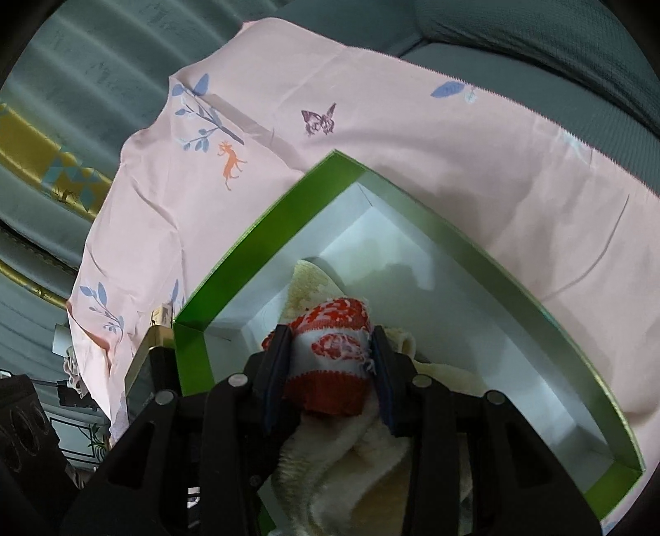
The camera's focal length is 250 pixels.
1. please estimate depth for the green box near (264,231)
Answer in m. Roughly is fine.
Maybe 0.18 m.
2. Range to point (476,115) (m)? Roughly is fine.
That's 0.20 m.
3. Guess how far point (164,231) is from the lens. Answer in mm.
Maybe 427 mm.
